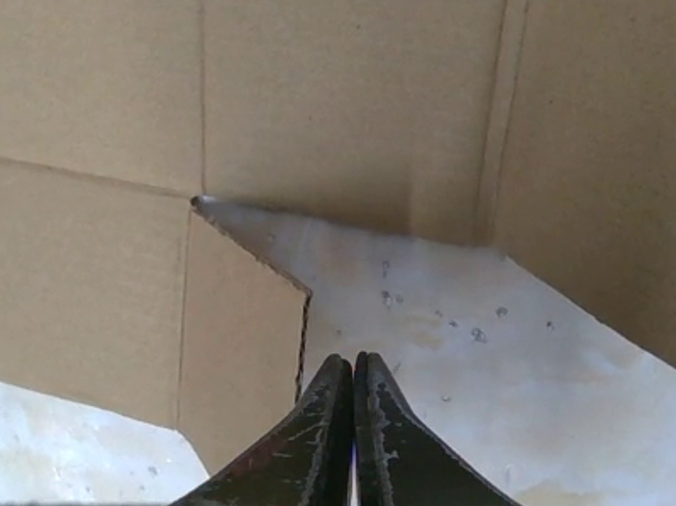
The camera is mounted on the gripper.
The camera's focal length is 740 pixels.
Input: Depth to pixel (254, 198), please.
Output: 15.7 centimetres
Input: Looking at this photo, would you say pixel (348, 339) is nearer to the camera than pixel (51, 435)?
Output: yep
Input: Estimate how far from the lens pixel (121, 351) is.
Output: 18.6 centimetres
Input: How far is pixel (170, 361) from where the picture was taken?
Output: 18.1 centimetres
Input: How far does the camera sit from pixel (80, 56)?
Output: 16.1 centimetres
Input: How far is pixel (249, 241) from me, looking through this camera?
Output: 16.3 centimetres
